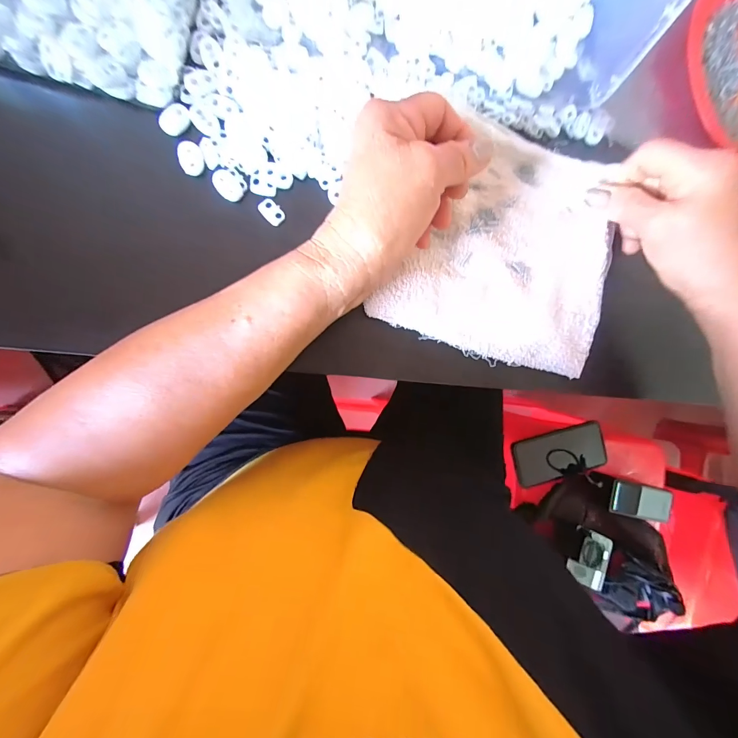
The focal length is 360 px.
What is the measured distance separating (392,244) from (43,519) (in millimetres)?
240

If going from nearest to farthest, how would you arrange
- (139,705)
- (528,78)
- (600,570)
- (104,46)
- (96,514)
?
(139,705) → (96,514) → (104,46) → (528,78) → (600,570)

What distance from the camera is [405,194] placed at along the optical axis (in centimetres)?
18.6

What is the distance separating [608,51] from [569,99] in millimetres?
56

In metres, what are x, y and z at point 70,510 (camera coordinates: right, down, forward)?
(-0.170, 0.080, 0.203)

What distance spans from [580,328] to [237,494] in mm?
291

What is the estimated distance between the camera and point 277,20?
256 millimetres

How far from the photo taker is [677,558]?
717 millimetres

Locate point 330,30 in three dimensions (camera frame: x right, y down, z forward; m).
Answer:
(-0.028, -0.248, 0.262)

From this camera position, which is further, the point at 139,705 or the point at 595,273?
the point at 595,273

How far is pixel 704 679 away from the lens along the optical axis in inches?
8.51

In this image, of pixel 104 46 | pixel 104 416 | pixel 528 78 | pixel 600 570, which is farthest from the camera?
pixel 600 570

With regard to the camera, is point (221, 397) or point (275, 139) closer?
point (221, 397)

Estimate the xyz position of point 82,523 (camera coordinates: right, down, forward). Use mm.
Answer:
(-168, 90, 209)

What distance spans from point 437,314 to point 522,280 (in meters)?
0.076

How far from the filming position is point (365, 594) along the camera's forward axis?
18.4 centimetres

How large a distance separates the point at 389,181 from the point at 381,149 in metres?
0.017

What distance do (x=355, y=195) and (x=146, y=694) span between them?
0.765ft

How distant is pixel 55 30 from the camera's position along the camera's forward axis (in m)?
0.231

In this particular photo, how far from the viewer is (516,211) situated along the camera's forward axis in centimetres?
28.6

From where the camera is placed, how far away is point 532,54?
29.4 cm

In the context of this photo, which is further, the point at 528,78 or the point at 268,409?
the point at 268,409

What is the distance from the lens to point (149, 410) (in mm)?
196
